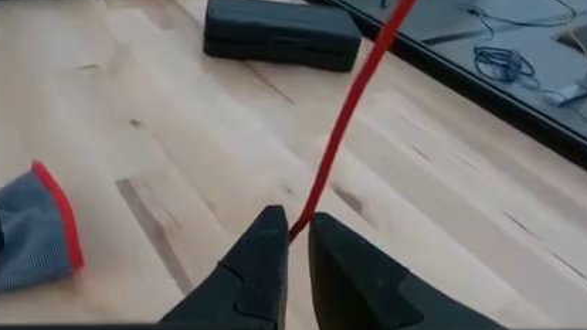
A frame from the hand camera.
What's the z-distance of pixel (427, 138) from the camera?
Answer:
Around 41.0 cm.
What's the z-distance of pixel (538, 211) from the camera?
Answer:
Around 35.8 cm.
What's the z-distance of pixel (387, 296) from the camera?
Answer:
Around 6.8 cm.
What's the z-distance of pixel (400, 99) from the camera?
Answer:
Around 45.4 cm.
